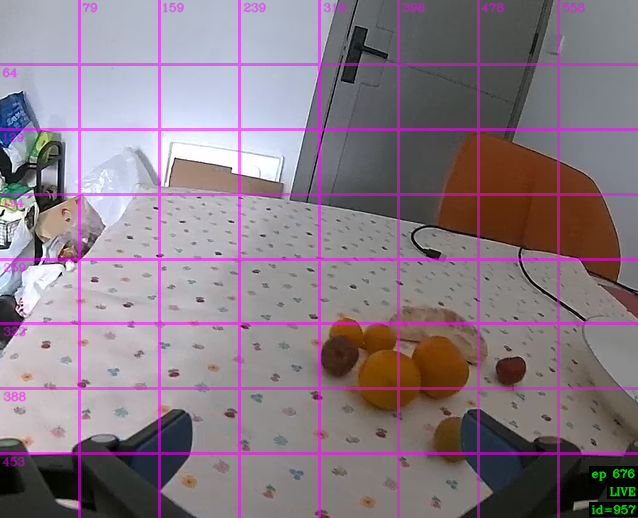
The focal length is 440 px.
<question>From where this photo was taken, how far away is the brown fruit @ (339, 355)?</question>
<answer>28.4 centimeters</answer>
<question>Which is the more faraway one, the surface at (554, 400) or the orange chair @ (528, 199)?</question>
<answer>The orange chair @ (528, 199)</answer>
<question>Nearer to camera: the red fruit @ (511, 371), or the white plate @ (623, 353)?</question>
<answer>The red fruit</answer>
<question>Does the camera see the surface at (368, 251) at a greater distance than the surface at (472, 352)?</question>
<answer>Yes</answer>
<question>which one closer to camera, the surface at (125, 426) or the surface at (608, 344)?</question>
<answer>The surface at (125, 426)</answer>
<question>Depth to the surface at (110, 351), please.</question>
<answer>25.6 centimeters</answer>
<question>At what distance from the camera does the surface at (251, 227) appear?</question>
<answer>49.4 centimeters</answer>
